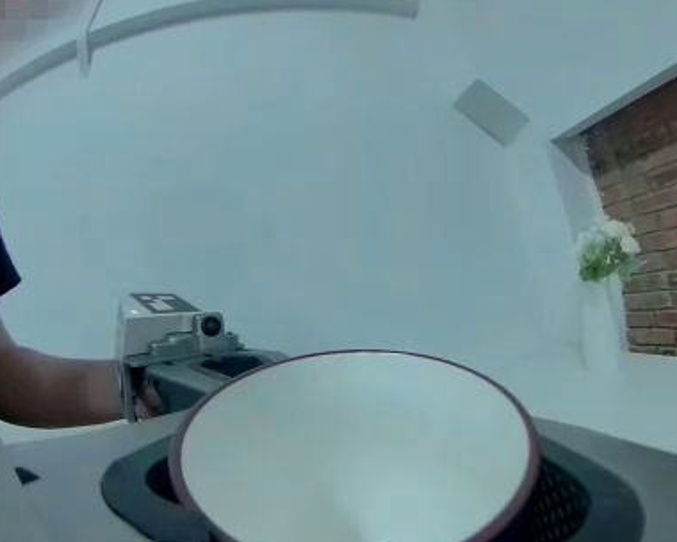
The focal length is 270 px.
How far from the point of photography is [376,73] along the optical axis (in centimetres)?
72.4

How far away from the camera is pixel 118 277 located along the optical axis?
55.0cm

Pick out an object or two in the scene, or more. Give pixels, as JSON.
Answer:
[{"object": "cup", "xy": [353, 464]}]

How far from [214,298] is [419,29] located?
115.5 cm

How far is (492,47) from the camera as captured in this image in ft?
2.145

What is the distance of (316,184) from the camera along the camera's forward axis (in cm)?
65.3

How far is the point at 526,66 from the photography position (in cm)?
59.3

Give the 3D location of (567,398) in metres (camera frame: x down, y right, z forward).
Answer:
(0.279, 0.486, 0.429)

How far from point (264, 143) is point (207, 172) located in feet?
0.523

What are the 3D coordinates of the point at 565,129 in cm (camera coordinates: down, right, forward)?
(-40.7, 63.8, 55.7)

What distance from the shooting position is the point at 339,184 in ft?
2.174

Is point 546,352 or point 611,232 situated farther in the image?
point 546,352

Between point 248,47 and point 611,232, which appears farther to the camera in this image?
point 248,47

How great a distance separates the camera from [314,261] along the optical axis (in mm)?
632

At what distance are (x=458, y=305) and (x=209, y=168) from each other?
0.738 m

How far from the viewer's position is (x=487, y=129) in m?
0.749

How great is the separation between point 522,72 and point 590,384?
90.4 centimetres
